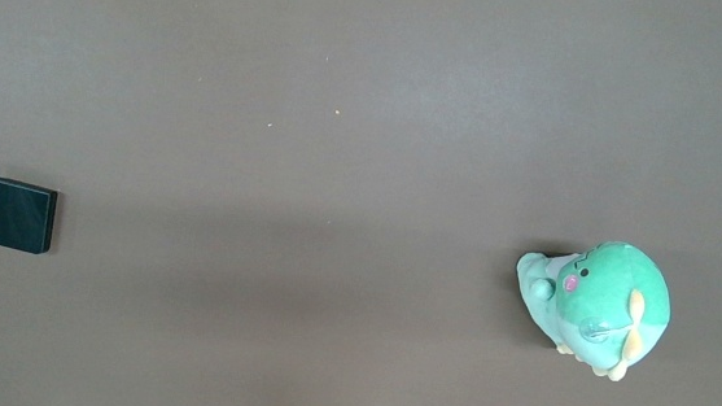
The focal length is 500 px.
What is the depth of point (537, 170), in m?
0.609
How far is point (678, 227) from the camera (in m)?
0.616
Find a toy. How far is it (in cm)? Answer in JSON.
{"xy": [599, 301], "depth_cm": 46.5}
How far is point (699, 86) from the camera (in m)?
0.583
